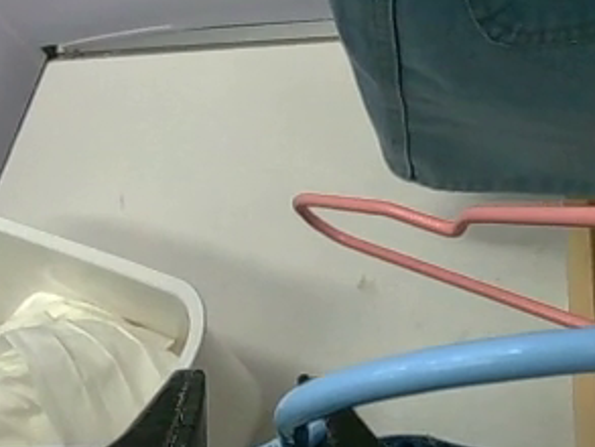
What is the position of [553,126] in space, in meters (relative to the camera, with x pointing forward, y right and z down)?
(0.485, 0.150, -0.056)

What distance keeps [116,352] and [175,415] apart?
1.585 feet

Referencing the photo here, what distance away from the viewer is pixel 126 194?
83.6 centimetres

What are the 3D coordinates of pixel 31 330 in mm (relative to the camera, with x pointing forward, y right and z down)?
(585, -199, 80)

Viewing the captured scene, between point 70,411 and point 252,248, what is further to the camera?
point 252,248

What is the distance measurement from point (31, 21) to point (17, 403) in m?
0.566

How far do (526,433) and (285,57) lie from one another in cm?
45.6

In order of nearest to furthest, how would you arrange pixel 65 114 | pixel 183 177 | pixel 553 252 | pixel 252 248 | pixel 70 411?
pixel 70 411, pixel 553 252, pixel 252 248, pixel 183 177, pixel 65 114

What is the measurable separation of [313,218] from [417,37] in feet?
0.976

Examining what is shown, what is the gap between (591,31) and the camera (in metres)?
0.418

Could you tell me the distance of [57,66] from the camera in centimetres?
98.8

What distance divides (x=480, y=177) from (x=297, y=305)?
0.209 m

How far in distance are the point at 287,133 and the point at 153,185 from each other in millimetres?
152

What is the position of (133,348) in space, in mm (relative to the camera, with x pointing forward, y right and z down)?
(587, -123, 94)

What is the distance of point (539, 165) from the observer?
0.531 metres

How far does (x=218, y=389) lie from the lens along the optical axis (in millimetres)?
551

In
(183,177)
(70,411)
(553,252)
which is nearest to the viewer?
(70,411)

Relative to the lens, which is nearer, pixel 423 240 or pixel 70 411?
pixel 70 411

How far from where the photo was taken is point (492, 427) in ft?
1.900

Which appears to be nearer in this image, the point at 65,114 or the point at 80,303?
the point at 80,303

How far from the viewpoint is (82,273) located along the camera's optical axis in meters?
0.614

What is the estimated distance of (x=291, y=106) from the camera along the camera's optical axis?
80.4 cm

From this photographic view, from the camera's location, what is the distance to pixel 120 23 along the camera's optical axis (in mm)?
954
